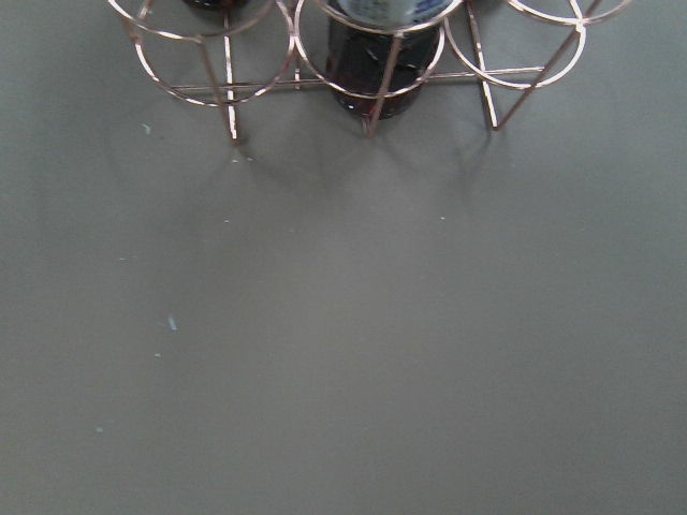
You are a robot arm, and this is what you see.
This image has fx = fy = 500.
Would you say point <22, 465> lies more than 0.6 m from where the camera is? No.
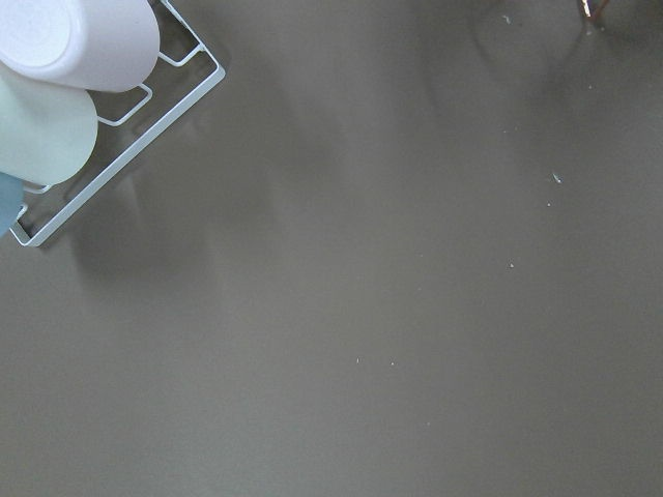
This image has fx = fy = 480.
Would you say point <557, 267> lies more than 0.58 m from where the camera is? No.
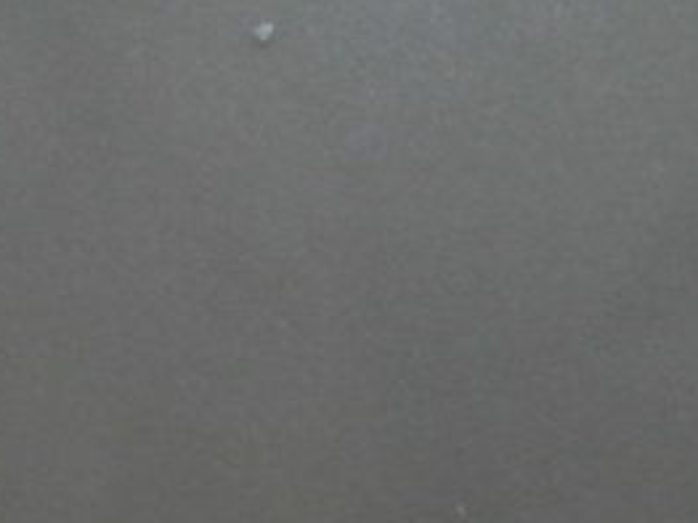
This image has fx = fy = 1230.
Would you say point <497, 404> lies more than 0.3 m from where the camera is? No.
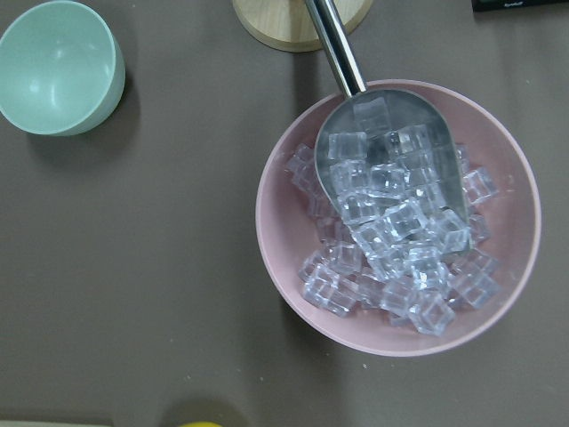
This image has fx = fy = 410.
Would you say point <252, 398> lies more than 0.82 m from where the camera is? No.
